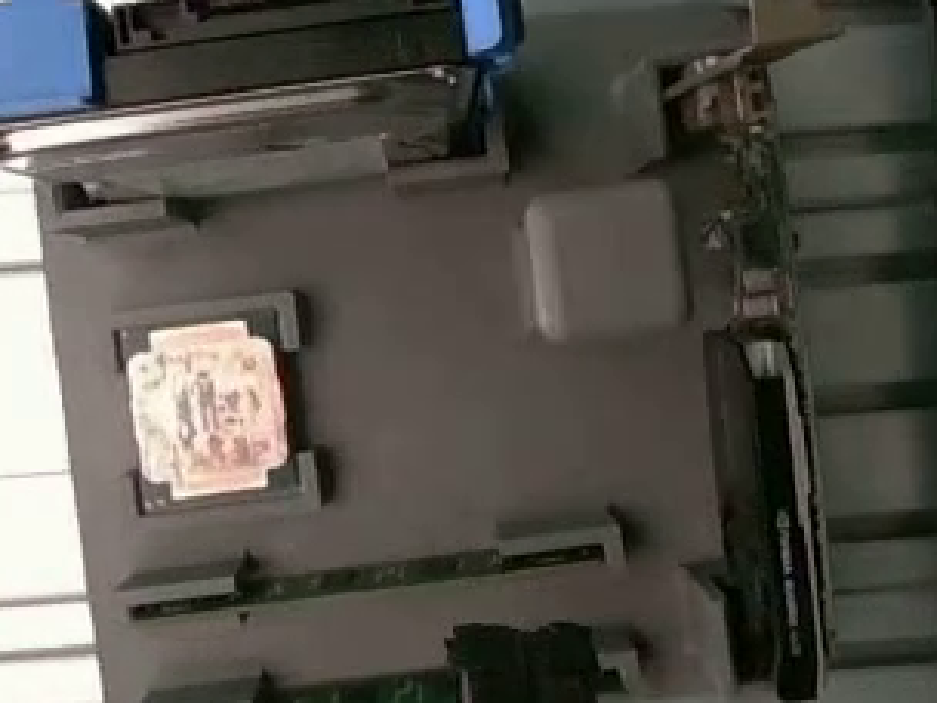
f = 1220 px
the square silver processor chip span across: 4.3 cm
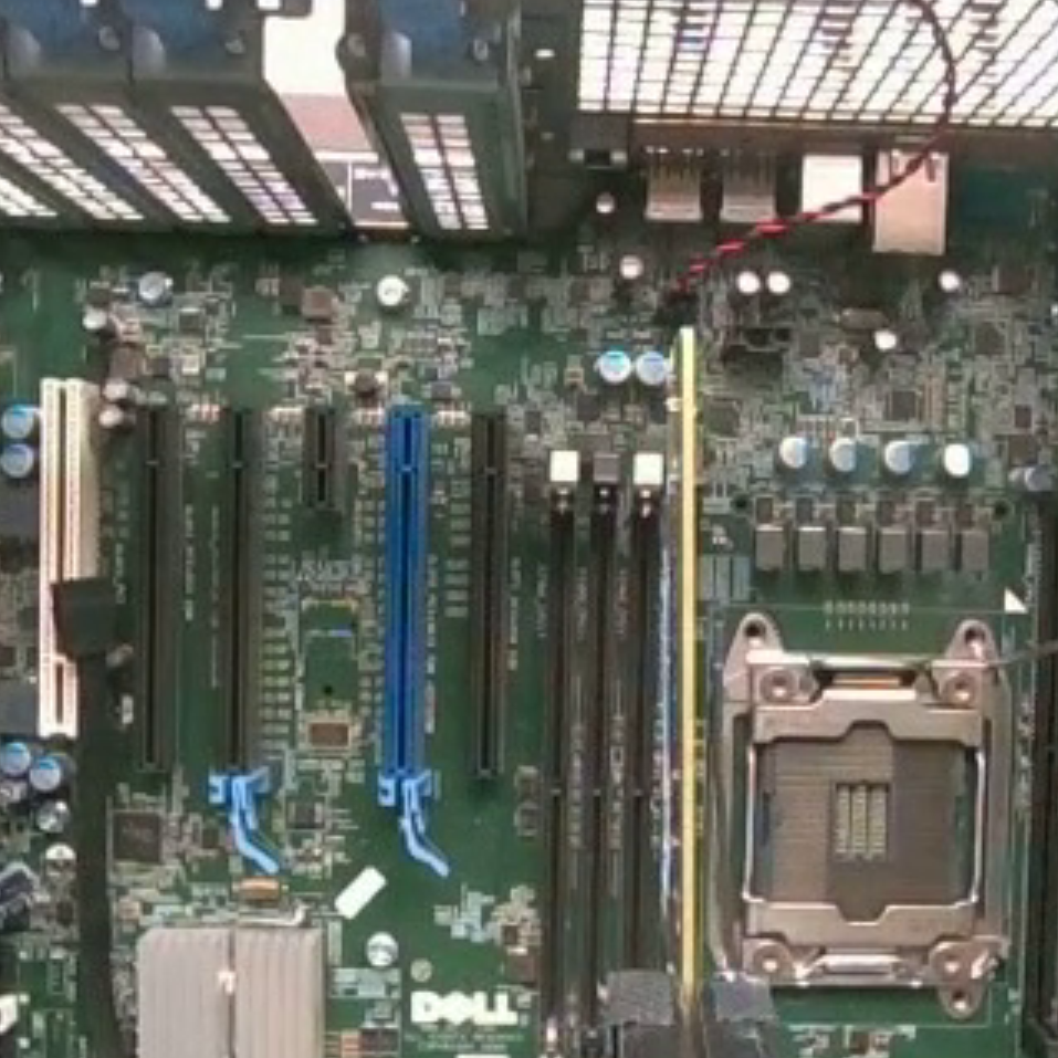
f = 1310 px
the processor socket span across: 7.5 cm
